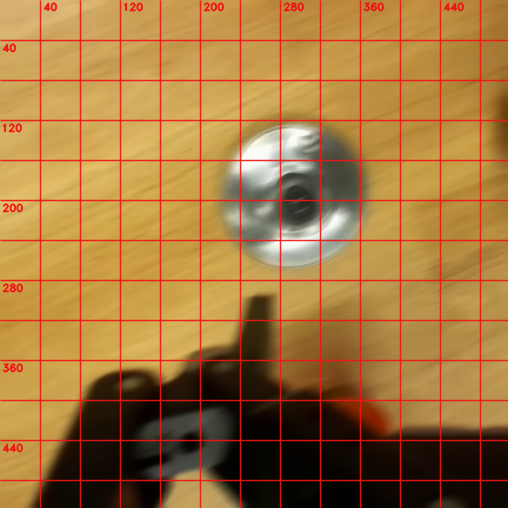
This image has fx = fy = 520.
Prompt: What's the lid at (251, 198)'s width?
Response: 9.6 centimetres

